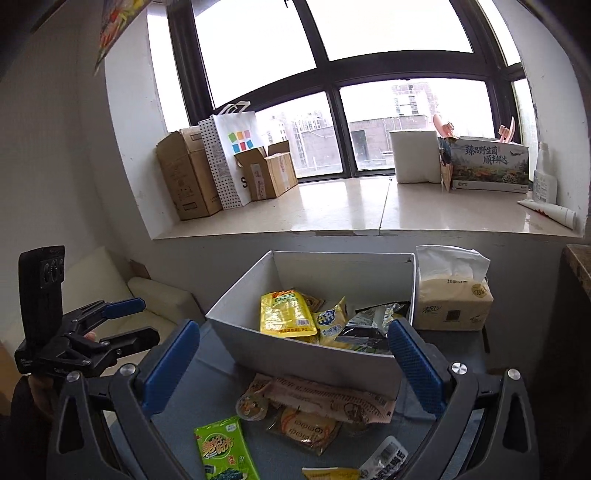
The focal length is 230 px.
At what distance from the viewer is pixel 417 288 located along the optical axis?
1.065ft

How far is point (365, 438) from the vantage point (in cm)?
21.0

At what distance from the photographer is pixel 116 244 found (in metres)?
1.120

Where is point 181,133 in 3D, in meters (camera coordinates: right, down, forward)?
(-0.431, -0.479, 0.726)

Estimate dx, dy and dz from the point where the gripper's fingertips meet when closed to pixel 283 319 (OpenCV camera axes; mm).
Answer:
(-14, 70, 240)

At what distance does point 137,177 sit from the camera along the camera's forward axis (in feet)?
2.561

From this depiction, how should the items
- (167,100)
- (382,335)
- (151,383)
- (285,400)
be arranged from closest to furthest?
(151,383) < (285,400) < (382,335) < (167,100)

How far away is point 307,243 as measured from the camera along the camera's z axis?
518mm

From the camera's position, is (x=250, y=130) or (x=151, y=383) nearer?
(x=151, y=383)

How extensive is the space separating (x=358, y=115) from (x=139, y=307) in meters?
0.982

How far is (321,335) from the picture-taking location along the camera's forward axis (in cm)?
34.6

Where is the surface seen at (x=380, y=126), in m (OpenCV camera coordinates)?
(0.370, -0.539, 0.781)

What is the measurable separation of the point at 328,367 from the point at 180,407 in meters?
0.279

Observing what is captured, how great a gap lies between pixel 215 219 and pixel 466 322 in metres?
0.824

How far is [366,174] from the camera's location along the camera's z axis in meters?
0.891

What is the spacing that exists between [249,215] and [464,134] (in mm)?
925

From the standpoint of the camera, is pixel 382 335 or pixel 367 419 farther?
pixel 382 335

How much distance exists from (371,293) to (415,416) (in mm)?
240

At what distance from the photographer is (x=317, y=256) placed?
42.8 cm

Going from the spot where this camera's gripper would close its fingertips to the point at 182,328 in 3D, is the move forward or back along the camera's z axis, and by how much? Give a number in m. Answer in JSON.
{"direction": "back", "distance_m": 0.034}

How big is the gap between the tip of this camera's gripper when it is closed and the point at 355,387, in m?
0.195

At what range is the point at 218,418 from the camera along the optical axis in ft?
0.904

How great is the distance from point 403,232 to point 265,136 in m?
0.892

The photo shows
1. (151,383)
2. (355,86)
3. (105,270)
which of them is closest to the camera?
(151,383)

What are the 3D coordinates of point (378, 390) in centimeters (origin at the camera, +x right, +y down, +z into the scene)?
(10.9, 16.9, 23.3)

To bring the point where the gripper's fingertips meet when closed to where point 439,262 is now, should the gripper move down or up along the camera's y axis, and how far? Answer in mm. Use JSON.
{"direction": "up", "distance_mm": 25}

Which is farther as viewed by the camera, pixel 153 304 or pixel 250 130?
pixel 153 304
